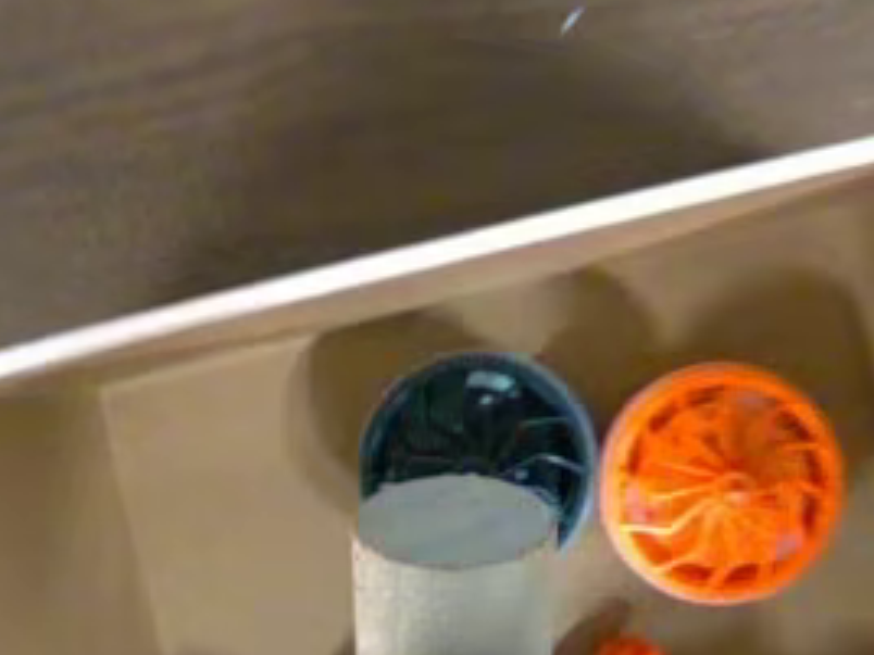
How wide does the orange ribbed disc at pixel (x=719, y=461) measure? 5 cm.
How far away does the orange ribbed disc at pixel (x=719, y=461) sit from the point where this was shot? 23 cm.
